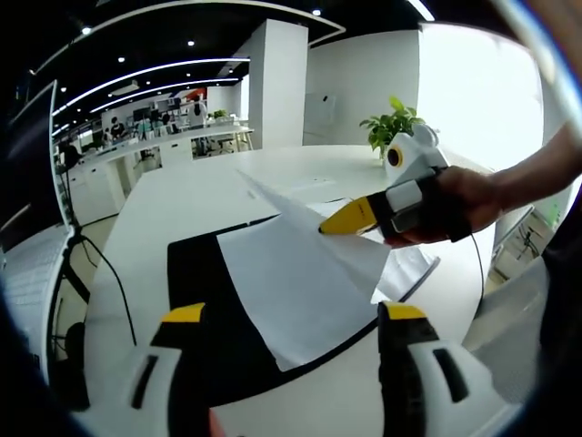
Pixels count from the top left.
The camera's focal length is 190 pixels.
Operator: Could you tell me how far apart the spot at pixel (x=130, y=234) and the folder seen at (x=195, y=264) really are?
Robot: About 9.7 inches apart.
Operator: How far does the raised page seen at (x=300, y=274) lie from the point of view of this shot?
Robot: Close to 11.6 inches.
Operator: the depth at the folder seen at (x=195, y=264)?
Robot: That's 11.9 inches.
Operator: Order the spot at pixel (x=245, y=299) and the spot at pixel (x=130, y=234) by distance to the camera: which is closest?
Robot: The spot at pixel (x=245, y=299) is closer to the camera.
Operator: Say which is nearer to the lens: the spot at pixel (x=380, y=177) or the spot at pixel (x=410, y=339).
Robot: The nearer one is the spot at pixel (x=410, y=339).
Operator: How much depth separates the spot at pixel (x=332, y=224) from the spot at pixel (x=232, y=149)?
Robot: 143.6 inches farther.
